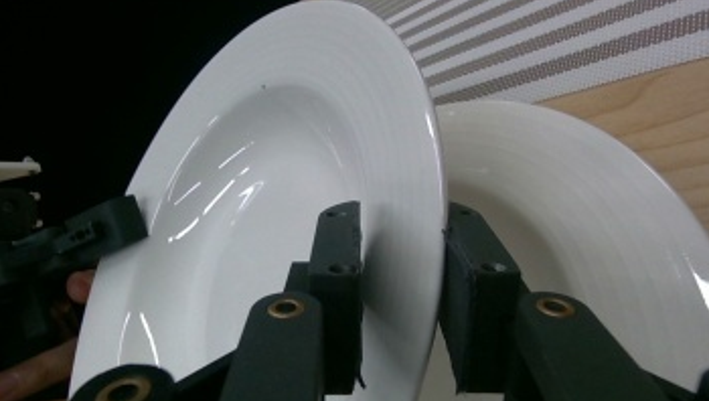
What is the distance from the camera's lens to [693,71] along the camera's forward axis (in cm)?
15.9

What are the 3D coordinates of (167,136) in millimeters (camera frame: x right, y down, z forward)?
(-98, -33, 232)

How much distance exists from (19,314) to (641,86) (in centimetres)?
30.8

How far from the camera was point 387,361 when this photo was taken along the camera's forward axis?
0.09 meters

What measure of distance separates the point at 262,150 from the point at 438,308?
141 millimetres

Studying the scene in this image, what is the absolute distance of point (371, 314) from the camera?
0.301 feet

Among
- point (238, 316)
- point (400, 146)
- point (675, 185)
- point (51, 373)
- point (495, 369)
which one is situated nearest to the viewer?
point (495, 369)

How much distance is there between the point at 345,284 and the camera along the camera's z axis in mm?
74

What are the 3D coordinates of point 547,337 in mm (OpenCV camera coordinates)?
(28, 20, 63)

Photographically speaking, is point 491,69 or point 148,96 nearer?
point 491,69

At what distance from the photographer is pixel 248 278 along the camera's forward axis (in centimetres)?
18.8

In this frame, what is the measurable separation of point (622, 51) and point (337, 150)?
131 mm

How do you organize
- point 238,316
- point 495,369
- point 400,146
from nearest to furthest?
point 495,369 → point 400,146 → point 238,316

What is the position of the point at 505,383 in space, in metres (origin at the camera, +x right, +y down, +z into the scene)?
(0.026, 0.032, 0.075)

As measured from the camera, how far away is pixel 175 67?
1.06 m

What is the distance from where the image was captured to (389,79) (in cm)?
10.9

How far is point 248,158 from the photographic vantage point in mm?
209

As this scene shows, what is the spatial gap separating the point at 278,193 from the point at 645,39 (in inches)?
6.60

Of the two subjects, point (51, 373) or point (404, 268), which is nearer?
point (404, 268)

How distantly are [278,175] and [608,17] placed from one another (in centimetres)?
16.9

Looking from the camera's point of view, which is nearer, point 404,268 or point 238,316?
point 404,268

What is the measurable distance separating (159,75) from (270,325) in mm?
1142

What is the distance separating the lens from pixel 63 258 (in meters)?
0.22
